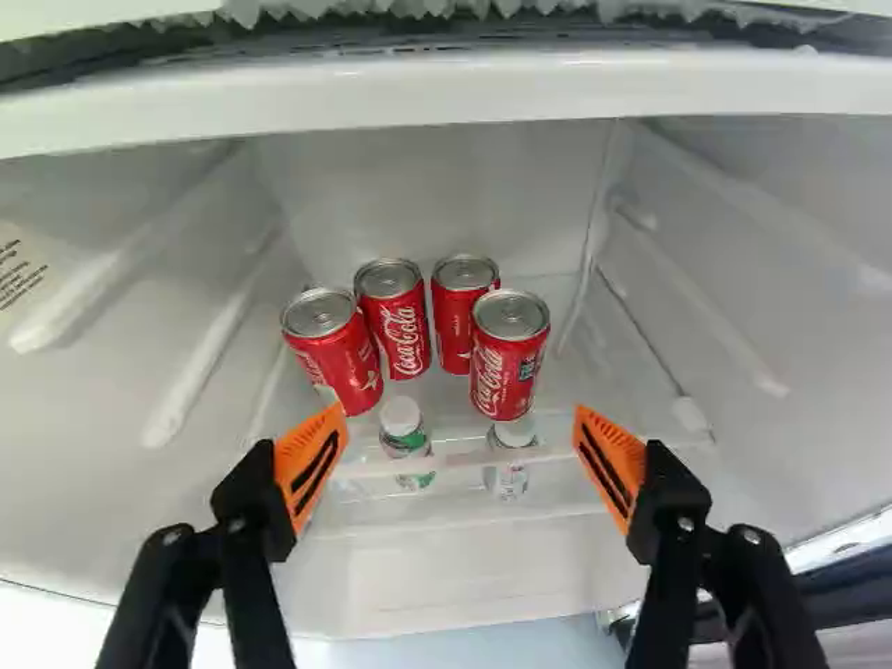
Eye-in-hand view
Measured against the red can at pixel [512, 321], the fridge at pixel [666, 167] falls to the right in the image.
Moving the door-rack can at pixel [463, 278] over to the fridge at pixel [666, 167] requires a horizontal shift in the frame to the right.
The vertical direction in the picture that takes the red can at pixel [512, 321] to the fridge at pixel [666, 167] is up.
In image terms, the vertical direction the fridge at pixel [666, 167] must move to reach the door-rack can at pixel [463, 278] is down.
